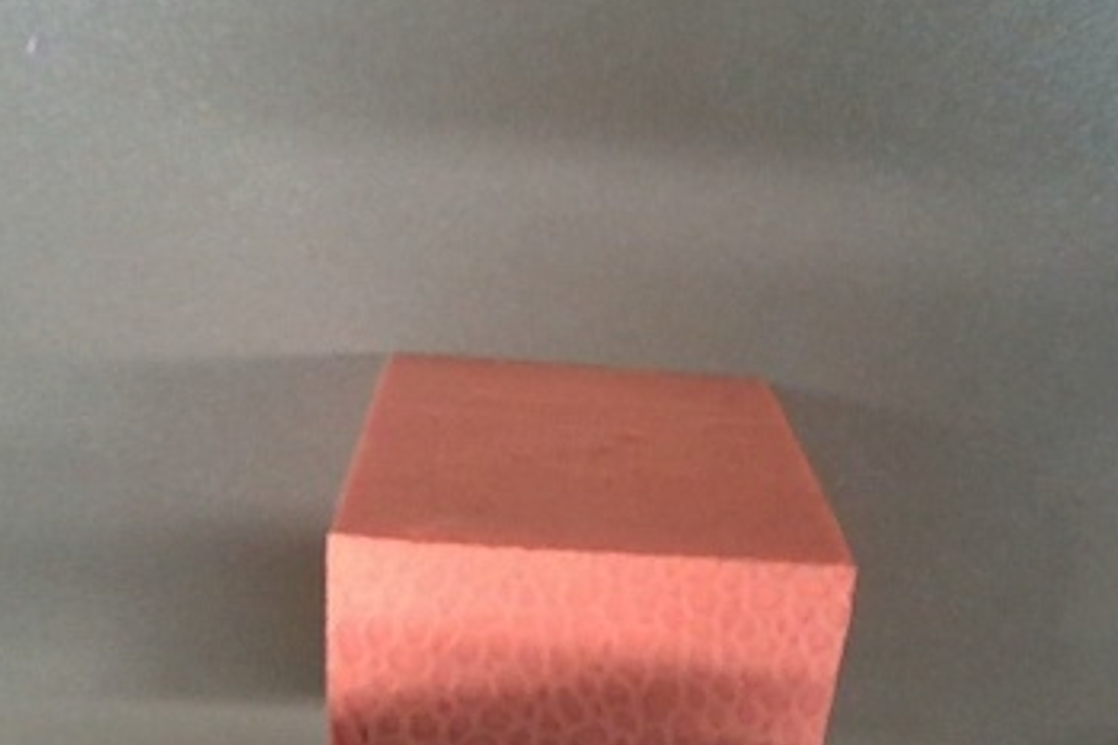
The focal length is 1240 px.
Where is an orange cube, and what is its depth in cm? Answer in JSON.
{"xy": [579, 682], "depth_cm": 14.4}
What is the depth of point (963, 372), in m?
0.200
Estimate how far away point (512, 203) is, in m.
0.185
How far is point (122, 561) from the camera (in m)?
0.201
